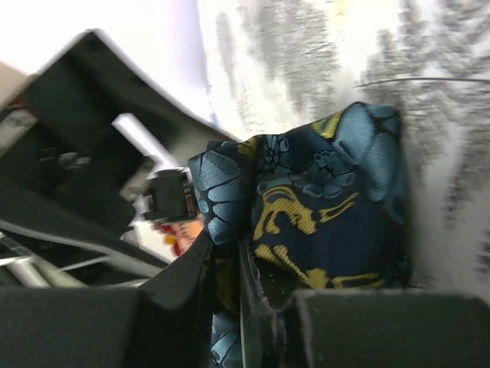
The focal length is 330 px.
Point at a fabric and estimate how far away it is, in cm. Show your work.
Position in the image: (302, 189)
Opposite edges: (204, 222), (407, 189)
Apparent size = sqrt((407 - 204)^2 + (222 - 189)^2) = 206 px
Real size ≈ 6.8 cm
Depth = focal length * real size / apparent size = 330 * 6.8 / 206 = 10.9 cm
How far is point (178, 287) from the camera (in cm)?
7.6
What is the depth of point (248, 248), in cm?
10.7
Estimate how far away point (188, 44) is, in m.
0.697
